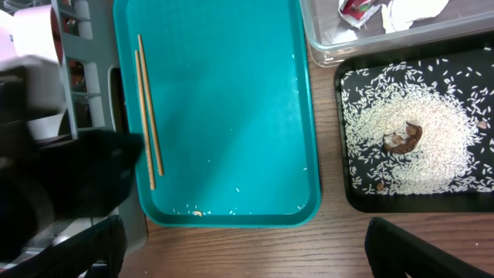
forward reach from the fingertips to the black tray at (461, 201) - 16.7 cm.
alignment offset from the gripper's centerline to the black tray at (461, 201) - Right by 25.7 cm, down by 12.0 cm.
